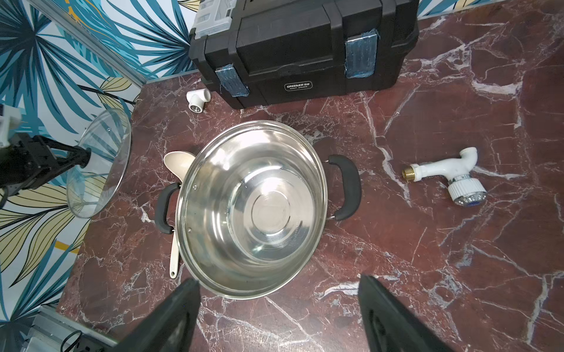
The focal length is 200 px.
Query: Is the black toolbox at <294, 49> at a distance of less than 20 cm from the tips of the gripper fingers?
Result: No
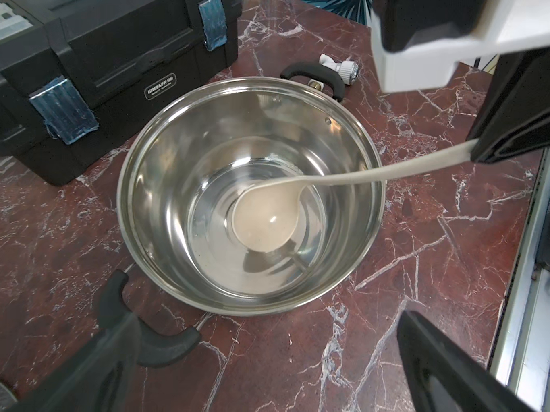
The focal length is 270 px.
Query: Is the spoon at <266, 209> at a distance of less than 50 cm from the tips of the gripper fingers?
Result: Yes
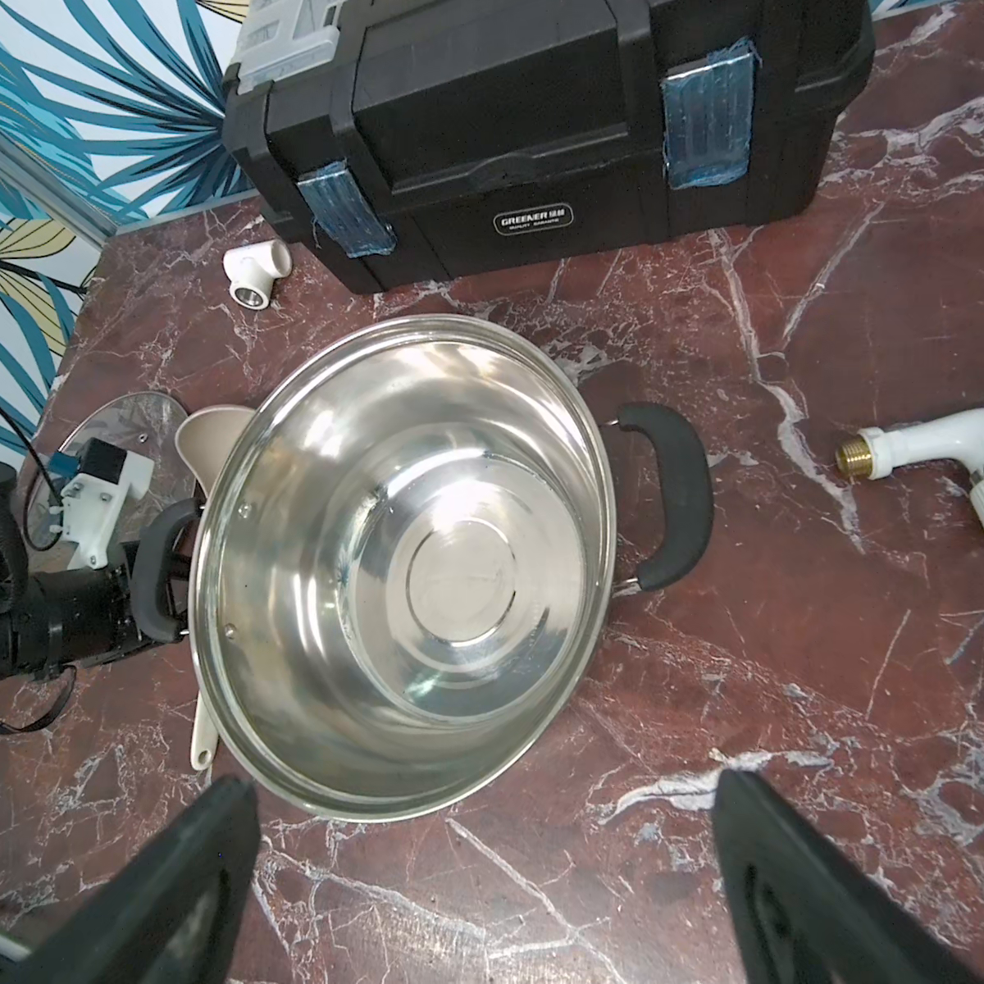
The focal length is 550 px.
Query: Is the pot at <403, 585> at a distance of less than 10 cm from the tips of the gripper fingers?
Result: No
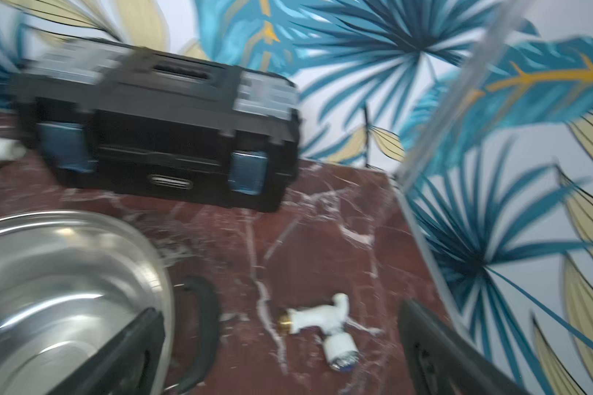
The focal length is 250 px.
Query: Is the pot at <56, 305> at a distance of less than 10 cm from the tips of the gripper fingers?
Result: No
